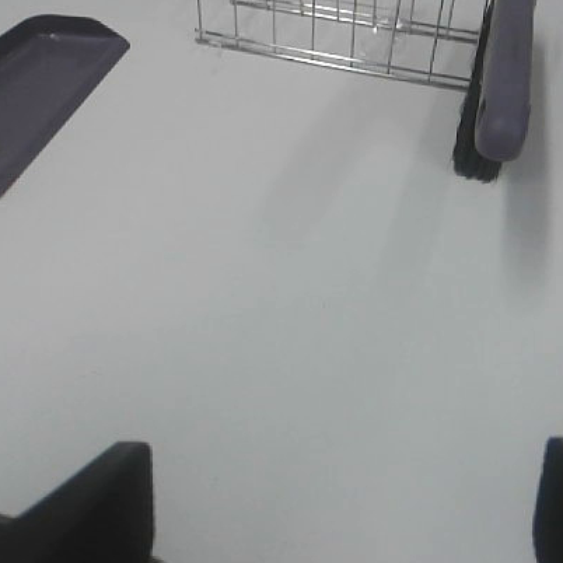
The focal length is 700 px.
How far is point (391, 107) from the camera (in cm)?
62.1
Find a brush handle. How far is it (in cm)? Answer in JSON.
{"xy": [503, 114], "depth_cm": 39.6}
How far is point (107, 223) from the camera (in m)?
0.52
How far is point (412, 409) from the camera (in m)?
0.42
